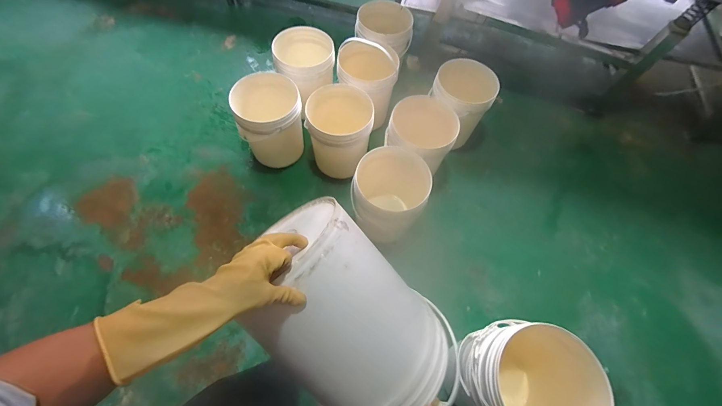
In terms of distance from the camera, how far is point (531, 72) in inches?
83.69

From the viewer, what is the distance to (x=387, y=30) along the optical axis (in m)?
1.854

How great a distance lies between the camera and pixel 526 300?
146.8cm

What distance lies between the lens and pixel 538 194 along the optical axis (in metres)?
1.703

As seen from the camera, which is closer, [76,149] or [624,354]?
[624,354]

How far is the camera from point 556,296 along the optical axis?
148.4cm

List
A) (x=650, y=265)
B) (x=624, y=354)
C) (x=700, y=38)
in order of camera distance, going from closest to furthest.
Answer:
(x=624, y=354)
(x=650, y=265)
(x=700, y=38)

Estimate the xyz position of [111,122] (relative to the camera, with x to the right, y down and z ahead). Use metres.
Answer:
(-1.419, -0.460, 1.776)

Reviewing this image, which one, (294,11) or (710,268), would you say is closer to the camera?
(710,268)

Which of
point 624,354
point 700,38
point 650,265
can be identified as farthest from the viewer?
point 700,38

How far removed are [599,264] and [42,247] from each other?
269.8cm

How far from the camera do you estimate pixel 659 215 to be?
178.9cm

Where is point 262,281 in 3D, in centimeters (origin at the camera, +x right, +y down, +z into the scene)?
(-13.7, 10.9, 43.3)

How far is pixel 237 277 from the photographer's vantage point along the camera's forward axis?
0.425 m

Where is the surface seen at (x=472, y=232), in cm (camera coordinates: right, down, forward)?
(55.7, 14.5, 155.2)

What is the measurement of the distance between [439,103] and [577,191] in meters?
0.972

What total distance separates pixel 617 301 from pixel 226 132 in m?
2.194

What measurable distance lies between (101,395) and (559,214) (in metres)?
1.883

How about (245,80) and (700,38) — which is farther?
(700,38)

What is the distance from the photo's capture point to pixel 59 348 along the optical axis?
33.0cm

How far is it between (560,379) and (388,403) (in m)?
0.783

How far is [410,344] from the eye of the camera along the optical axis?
0.602 m

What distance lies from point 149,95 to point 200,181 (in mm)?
717
